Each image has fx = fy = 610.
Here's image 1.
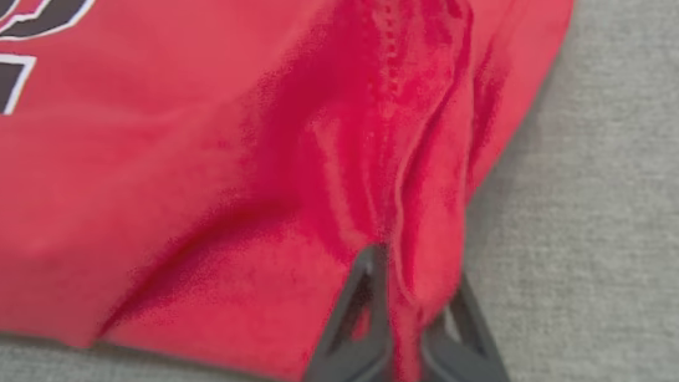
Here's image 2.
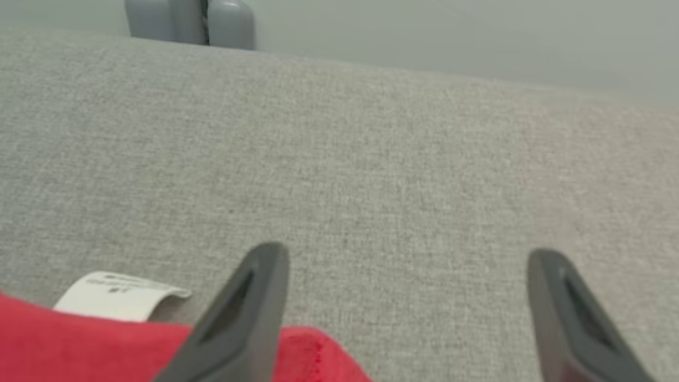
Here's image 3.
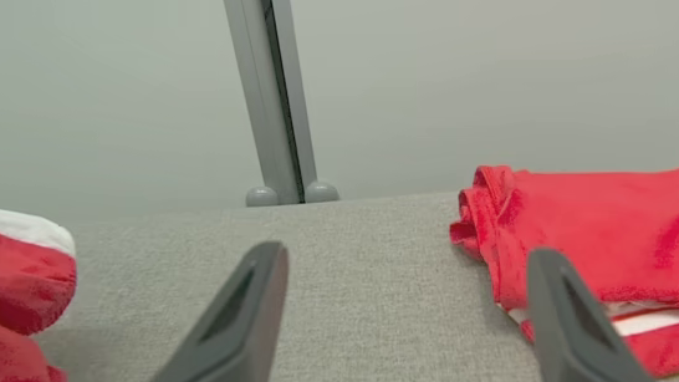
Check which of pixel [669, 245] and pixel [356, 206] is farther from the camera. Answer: Pixel [356, 206].
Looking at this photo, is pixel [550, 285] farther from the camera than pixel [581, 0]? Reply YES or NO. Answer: NO.
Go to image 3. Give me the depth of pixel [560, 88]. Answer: 0.635 m.
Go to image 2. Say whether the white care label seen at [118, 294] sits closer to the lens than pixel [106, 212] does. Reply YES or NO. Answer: YES.
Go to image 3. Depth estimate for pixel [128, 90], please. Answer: 0.686 m.
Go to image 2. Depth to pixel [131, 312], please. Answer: 0.150 m.
